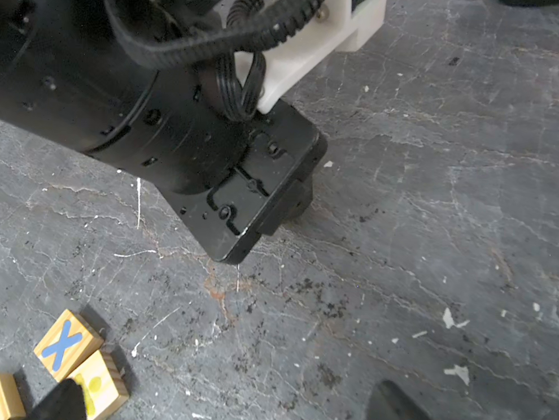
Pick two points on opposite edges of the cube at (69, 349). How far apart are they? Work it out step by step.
Actual span: about 3.0 cm
Edge pixels: (50, 327), (81, 362)
Span in pixels = sqrt((81 - 50)^2 + (362 - 327)^2) = 47 px
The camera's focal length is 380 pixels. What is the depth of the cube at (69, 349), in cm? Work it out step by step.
Depth = focal length * actual span / span in pixels = 380 * 3.0 / 47 = 24.3 cm
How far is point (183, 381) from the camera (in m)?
0.218
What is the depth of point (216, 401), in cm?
20.9
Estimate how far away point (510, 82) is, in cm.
26.0
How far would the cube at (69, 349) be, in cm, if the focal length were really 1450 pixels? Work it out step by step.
Depth = focal length * actual span / span in pixels = 1450 * 3.0 / 47 = 92.6 cm
